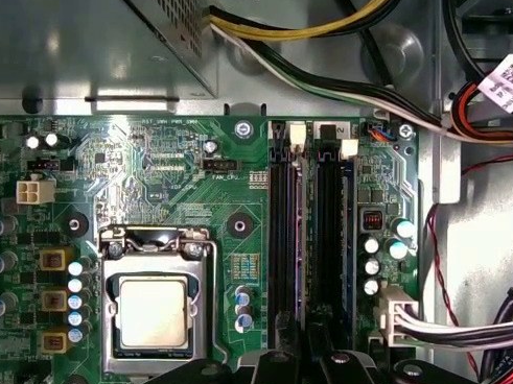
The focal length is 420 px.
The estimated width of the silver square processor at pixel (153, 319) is 0.03 metres.
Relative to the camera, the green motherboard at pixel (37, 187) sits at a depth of 0.18 metres.
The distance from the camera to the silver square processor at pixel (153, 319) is 0.18 metres.
